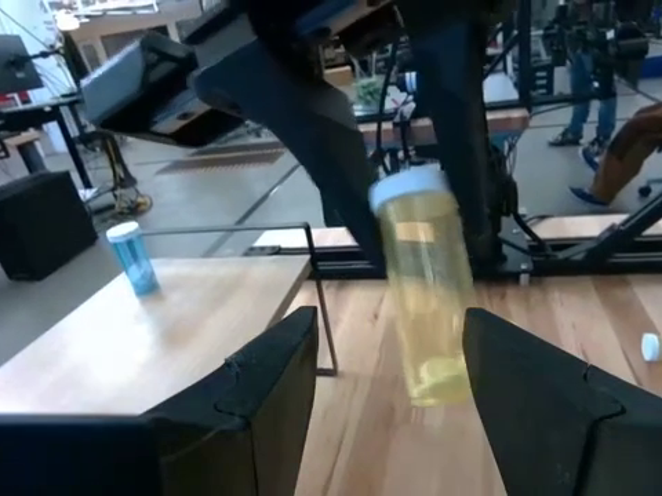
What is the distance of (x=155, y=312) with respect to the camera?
1.234ft

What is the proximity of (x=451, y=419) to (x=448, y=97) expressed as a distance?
341mm

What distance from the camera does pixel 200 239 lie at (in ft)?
9.73

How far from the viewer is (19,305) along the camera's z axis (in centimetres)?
259.1

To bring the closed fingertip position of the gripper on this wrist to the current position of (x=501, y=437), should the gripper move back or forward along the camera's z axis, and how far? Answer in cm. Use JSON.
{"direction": "back", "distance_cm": 2.5}

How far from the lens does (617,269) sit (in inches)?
21.06

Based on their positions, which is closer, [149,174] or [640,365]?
[640,365]

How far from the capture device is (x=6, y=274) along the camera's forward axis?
2.98 meters

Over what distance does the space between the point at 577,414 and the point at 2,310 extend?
10.247ft

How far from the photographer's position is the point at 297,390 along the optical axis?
0.08 metres

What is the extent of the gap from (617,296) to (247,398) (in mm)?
559

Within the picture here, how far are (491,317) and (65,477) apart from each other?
81 mm

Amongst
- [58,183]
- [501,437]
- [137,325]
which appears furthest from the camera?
[58,183]

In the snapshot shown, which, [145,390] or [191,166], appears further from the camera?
[191,166]

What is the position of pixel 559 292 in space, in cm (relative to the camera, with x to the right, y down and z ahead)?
(28.0, 5.5, 52.9)

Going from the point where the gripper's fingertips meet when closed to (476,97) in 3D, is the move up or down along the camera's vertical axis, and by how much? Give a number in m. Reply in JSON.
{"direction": "up", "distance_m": 0.065}

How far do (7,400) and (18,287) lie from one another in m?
3.01

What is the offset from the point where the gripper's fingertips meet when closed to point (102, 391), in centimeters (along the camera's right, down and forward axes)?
(-16.3, 7.2, 18.4)

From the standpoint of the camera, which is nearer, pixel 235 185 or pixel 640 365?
pixel 640 365

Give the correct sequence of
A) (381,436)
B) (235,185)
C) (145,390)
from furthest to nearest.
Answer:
(235,185) → (381,436) → (145,390)

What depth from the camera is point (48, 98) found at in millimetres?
3786

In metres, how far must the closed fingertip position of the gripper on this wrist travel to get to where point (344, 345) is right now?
0.42

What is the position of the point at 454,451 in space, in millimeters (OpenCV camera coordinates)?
(104, 171, 366)

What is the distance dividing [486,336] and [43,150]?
450.0 centimetres

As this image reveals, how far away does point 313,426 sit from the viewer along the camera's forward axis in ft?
1.38

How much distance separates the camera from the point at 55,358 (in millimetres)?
338

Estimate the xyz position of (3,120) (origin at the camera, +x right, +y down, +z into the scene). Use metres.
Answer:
(-2.360, -0.922, 3.355)
